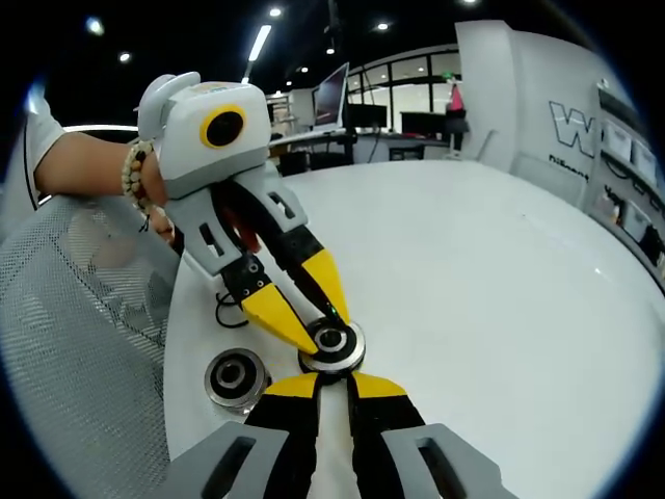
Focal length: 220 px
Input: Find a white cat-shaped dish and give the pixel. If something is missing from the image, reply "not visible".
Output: not visible
